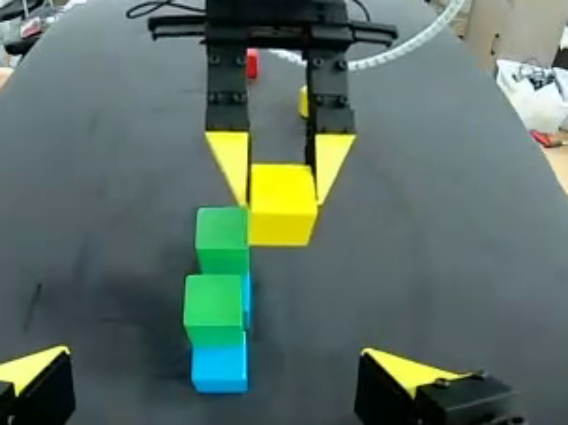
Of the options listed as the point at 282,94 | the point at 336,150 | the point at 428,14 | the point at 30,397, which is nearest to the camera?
the point at 30,397

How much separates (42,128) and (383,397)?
0.43 m

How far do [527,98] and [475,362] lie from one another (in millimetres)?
1775

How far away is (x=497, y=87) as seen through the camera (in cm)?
46.8

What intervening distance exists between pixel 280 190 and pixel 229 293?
62mm

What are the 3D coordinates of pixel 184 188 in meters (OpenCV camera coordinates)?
(-0.083, -0.021, 0.325)

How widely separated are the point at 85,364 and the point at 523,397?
0.31 metres

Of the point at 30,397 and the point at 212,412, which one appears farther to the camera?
the point at 212,412

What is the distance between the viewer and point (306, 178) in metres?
0.19

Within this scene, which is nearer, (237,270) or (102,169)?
(237,270)

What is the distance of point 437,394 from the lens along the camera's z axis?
0.236ft

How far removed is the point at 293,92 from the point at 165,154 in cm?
15.8

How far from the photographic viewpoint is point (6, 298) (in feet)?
0.80

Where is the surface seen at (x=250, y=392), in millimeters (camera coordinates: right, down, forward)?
(-18, 111, 225)

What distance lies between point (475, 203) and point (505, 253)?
0.183ft

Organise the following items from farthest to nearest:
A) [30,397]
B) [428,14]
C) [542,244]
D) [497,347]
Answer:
[428,14]
[542,244]
[497,347]
[30,397]

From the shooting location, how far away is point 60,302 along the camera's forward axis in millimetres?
249

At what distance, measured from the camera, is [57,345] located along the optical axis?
0.23 meters

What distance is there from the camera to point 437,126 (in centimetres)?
39.8

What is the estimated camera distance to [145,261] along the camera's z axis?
0.28 m

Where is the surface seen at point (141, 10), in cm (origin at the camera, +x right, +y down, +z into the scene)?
(-22.9, -34.7, 57.6)

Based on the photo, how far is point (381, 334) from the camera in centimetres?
25.4

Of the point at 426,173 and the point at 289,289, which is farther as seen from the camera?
the point at 426,173
